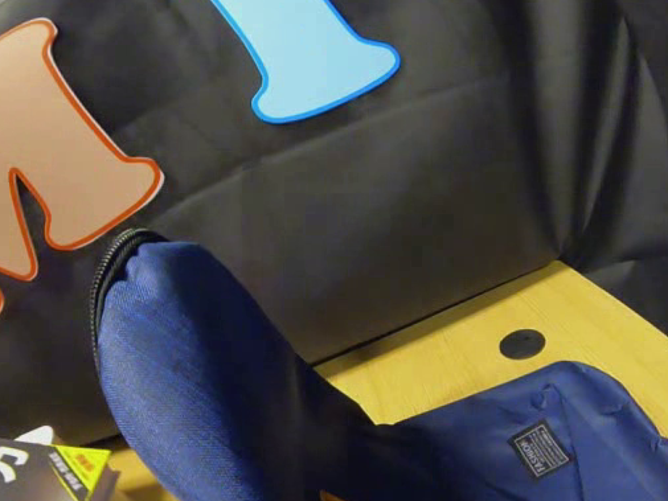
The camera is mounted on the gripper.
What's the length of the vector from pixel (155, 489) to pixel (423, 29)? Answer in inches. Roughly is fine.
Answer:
29
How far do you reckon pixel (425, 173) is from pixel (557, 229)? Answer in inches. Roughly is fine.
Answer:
8
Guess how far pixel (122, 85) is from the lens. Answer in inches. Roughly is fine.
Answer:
14
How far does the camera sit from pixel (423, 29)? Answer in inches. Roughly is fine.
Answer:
16
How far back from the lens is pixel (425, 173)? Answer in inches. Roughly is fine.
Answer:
17
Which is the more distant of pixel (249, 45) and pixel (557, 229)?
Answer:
pixel (557, 229)
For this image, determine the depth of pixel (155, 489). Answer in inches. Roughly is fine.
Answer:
18
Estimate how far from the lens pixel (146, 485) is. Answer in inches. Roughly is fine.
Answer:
18
